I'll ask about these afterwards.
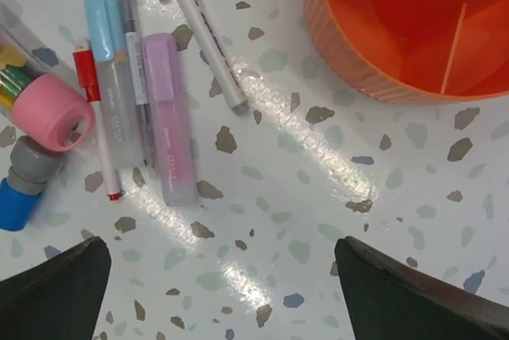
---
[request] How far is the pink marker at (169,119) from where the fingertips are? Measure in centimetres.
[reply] Roughly 14.8 centimeters
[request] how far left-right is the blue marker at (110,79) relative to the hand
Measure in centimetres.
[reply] Left by 7.7 centimeters
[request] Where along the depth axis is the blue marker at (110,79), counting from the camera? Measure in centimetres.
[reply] Roughly 26.7 centimeters
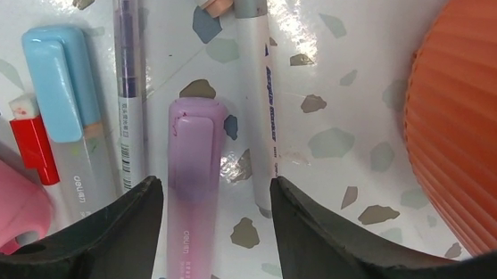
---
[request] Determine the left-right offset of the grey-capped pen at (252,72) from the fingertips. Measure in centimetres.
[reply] Right by 1.5 centimeters
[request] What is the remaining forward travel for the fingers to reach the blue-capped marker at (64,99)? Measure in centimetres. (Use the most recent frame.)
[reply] Roughly 1.8 centimeters
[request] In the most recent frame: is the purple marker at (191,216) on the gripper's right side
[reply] No
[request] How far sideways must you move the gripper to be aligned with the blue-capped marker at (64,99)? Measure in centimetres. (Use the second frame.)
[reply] Left by 5.9 centimeters
